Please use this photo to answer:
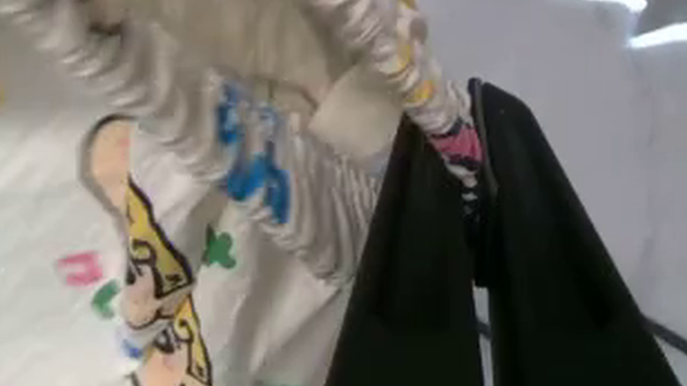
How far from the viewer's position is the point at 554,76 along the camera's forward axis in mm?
1180

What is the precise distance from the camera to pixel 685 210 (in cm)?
107.5

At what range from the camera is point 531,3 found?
1229 mm

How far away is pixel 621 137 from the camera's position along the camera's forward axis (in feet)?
3.695

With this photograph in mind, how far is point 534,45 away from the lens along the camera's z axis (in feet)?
3.952

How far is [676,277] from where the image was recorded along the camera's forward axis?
1046mm

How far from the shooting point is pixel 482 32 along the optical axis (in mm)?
1229
